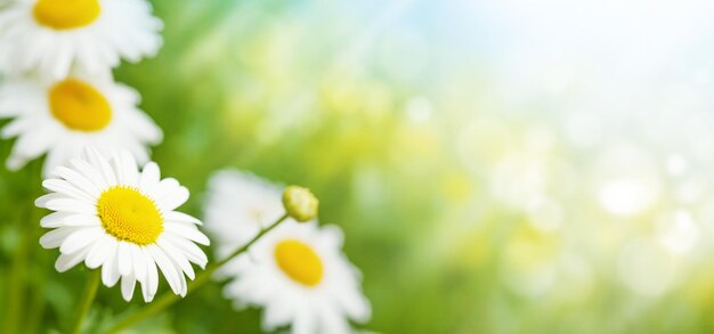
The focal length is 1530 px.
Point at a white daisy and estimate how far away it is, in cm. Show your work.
Pixel: (122, 222)
Edge pixels: (45, 181), (204, 266)
Apparent size = sqrt((204 - 45)^2 + (266 - 181)^2) = 180 px
True size ≈ 4.7 cm
Depth = focal length * true size / apparent size = 1530 * 4.7 / 180 = 40.0 cm
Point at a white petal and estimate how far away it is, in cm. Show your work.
Pixel: (69, 220)
Edge pixels: (40, 220), (99, 220)
Apparent size = 99 - 40 = 59 px
True size ≈ 1.5 cm
Depth = focal length * true size / apparent size = 1530 * 1.5 / 59 = 38.9 cm
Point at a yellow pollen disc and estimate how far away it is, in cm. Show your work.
Pixel: (129, 216)
Edge pixels: (99, 196), (159, 235)
Apparent size = sqrt((159 - 99)^2 + (235 - 196)^2) = 72 px
True size ≈ 1.9 cm
Depth = focal length * true size / apparent size = 1530 * 1.9 / 72 = 40.4 cm
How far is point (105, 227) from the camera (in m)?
0.397
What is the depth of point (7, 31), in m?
0.515
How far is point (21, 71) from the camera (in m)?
0.520
